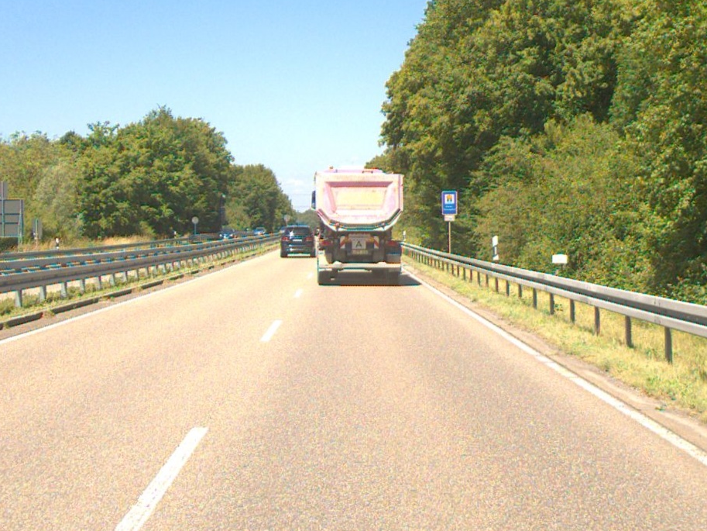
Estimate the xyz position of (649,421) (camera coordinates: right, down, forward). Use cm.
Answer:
(238, 119, 1007)

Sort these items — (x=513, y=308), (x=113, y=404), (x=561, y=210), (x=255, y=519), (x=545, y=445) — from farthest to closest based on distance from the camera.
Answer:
(x=561, y=210) > (x=513, y=308) > (x=113, y=404) > (x=545, y=445) > (x=255, y=519)

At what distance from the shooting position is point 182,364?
14560 millimetres

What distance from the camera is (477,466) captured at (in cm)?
826

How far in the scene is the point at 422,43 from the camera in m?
60.7

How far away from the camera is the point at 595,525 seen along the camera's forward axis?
21.2 ft

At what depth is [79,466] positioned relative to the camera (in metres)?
8.28

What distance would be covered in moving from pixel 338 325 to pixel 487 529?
13971mm

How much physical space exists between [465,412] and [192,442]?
8.62 ft

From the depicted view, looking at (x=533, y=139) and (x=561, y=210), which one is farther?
(x=533, y=139)

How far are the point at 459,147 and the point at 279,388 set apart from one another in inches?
1901

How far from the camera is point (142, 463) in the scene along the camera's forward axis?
8329mm

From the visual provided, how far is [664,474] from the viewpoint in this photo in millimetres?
7883

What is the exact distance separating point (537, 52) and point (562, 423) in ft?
129

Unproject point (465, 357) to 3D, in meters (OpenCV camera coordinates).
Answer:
(1.37, 1.07, 15.37)

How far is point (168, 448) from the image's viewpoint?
881 cm

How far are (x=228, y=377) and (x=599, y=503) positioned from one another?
660 centimetres

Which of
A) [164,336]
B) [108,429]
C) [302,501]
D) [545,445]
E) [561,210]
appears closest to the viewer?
[302,501]

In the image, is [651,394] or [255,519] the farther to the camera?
[651,394]

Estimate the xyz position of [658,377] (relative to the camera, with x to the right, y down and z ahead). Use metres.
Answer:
(2.93, 1.03, 12.05)

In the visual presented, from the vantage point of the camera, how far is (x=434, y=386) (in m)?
12.5

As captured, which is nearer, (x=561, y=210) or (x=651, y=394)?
(x=651, y=394)

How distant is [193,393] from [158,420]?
170 centimetres
